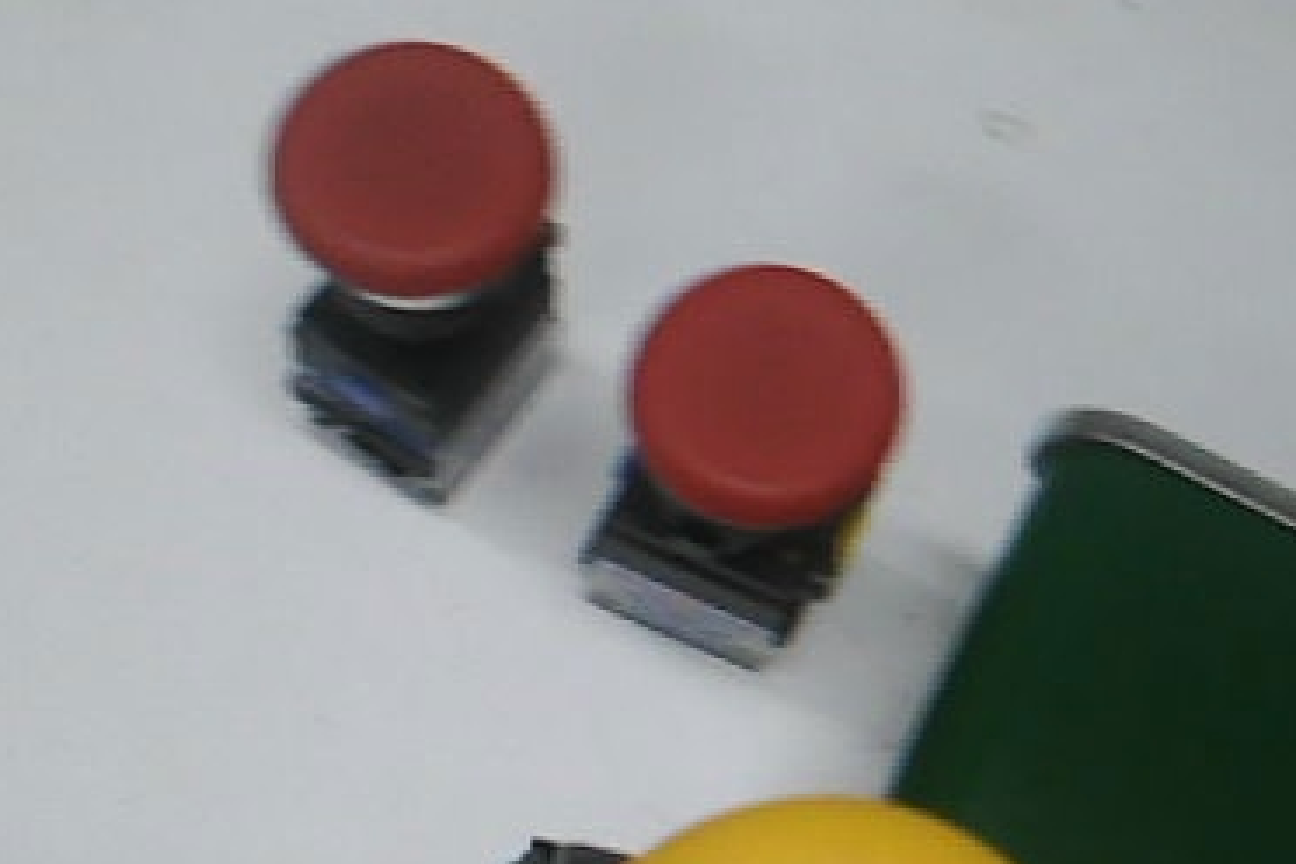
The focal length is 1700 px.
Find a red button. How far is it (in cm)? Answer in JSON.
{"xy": [409, 151], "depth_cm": 23.3}
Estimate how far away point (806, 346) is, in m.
0.23
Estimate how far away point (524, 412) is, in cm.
30.4
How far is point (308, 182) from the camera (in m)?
0.23
